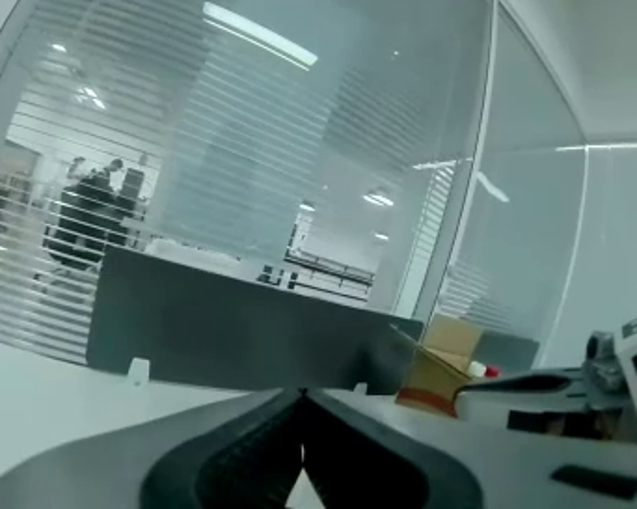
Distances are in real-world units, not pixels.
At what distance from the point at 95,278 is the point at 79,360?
0.165m

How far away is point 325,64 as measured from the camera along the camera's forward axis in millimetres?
596

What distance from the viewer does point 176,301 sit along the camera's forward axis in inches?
18.59

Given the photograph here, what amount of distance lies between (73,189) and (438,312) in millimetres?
991

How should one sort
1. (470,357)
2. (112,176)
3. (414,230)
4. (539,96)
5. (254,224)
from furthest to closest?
(539,96) → (414,230) → (470,357) → (254,224) → (112,176)

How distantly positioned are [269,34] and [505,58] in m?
1.021

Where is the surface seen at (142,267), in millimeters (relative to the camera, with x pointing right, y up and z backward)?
(-306, -24, -436)

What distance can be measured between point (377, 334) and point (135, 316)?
0.564 meters

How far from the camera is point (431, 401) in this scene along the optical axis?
1.723ft

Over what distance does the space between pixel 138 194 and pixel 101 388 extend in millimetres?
367

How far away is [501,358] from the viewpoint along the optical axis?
3.604 feet

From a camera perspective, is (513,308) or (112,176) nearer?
(112,176)

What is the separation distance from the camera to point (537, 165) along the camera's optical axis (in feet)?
3.560

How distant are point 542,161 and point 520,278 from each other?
0.569 meters

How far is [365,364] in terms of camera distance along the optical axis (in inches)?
28.25

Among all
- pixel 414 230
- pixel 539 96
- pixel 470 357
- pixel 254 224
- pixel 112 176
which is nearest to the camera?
pixel 112 176

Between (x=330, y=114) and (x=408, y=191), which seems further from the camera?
(x=408, y=191)

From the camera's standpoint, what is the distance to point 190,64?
46.7 centimetres

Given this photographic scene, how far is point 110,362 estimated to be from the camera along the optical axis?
0.427 m

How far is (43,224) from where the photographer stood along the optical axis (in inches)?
15.25

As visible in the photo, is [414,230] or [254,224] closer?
[254,224]

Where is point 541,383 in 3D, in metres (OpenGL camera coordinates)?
(0.198, -0.114, -0.203)

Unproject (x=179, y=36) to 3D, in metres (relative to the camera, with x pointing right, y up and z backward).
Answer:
(-0.276, 0.445, -0.441)
